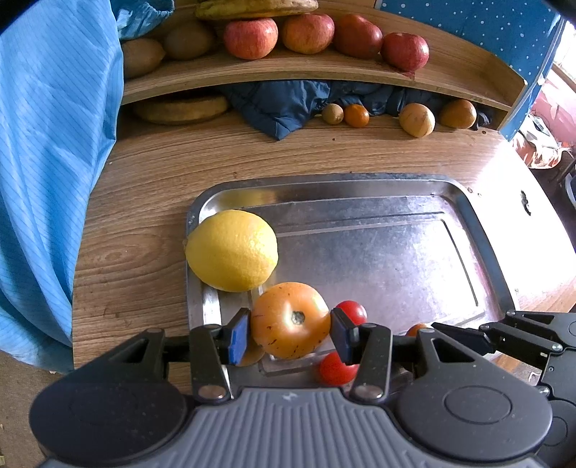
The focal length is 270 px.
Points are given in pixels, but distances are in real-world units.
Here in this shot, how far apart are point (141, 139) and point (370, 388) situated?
0.333 metres

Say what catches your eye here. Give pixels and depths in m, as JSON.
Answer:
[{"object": "shelf", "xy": [288, 68], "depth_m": 0.248}, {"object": "dark blue quilted cloth", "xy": [288, 104], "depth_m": 0.270}]

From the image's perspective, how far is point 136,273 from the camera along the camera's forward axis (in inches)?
7.58

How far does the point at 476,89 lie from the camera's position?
0.321 metres

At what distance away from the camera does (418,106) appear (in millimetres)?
291

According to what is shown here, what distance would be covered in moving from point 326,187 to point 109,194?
0.221 metres

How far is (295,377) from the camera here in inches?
6.74

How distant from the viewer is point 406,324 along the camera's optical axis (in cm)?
19.8

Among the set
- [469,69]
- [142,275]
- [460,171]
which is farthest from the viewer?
[469,69]

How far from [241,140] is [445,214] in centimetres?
24.0

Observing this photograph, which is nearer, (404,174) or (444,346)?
(444,346)

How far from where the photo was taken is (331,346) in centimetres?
18.4

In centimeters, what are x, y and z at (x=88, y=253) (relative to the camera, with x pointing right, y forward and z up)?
(-18.7, 19.3, -0.5)

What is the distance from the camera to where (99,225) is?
0.682ft

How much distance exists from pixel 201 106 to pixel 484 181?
1.268 ft

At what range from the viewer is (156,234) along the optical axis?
212 millimetres

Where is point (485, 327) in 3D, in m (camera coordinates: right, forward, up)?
(0.137, 0.147, -0.056)

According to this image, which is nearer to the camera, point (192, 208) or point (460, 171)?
point (192, 208)
